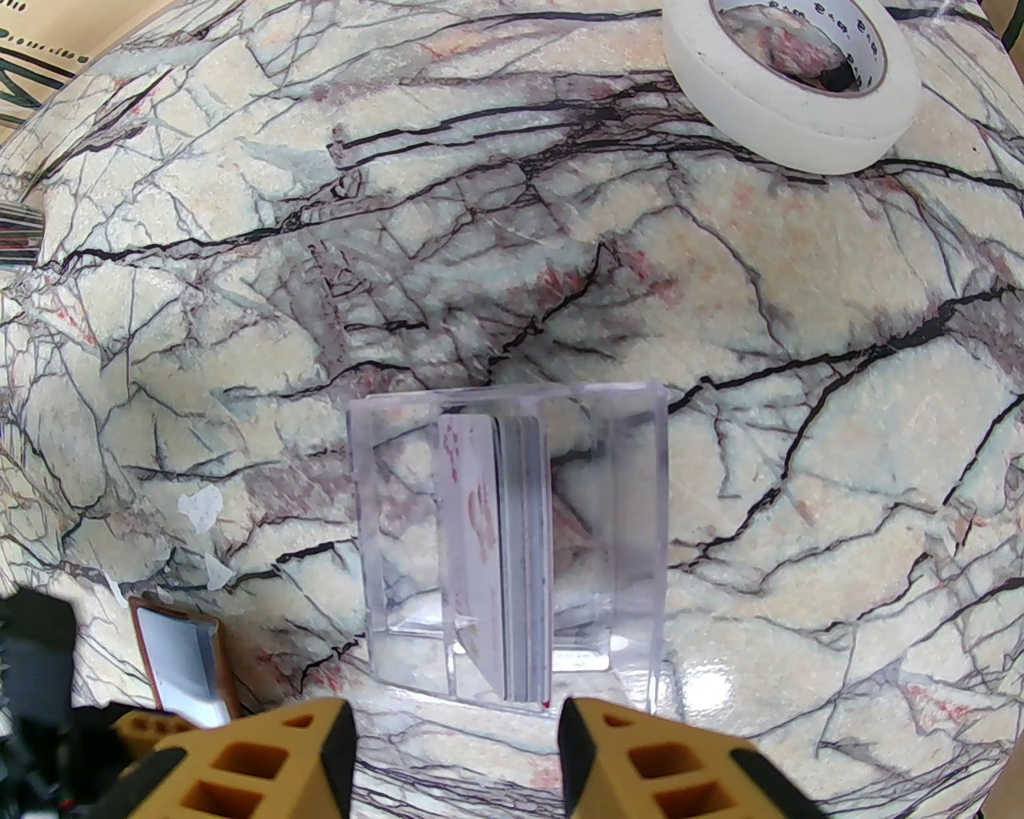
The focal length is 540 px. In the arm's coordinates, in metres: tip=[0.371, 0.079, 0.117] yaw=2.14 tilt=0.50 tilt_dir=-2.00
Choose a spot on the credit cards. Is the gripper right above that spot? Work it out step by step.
Credit cards: pixel (514, 544)
Where the gripper would land: (525, 583)
Offset right in the image ≈ -0.003 m
Offset up in the image ≈ 0.012 m
Image right, in the arm's axes = (cos(yaw), sin(yaw)) = (cos(2.14), sin(2.14)) = (-0.539, 0.842)
Image up, in the arm's axes = (-sin(yaw), cos(yaw)) = (-0.842, -0.539)
Move = offset right × image right + offset up × image up = -0.003 × (-0.539, 0.842) + 0.012 × (-0.842, -0.539) = (-0.008, -0.009) m
Goal = tip + move = (0.371, 0.079) + (-0.008, -0.009) = (0.363, 0.070) m
Length of the move = √((-0.008)² + (-0.009)²) = 0.012 m
Lined up (within 0.02 m)? 0.012 < 0.02, so yes
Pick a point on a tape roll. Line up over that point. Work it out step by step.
Tape roll: pixel (793, 110)
Where the gripper would land: (525, 583)
Offset right in the image ≈ 0.094 m
Offset up in the image ≈ 0.151 m
Image right, in the arm's axes = (cos(yaw), sin(yaw)) = (cos(2.14), sin(2.14)) = (-0.539, 0.842)
Image up, in the arm's axes = (-sin(yaw), cos(yaw)) = (-0.842, -0.539)
Move = offset right × image right + offset up × image up = 0.094 × (-0.539, 0.842) + 0.151 × (-0.842, -0.539) = (-0.178, -0.002) m
Goal = tip + move = (0.371, 0.079) + (-0.178, -0.002) = (0.193, 0.077) m
Length of the move = √((-0.178)² + (-0.002)²) = 0.178 m
Already lined up (within 0.02 m)? 0.178 ≥ 0.02, so no
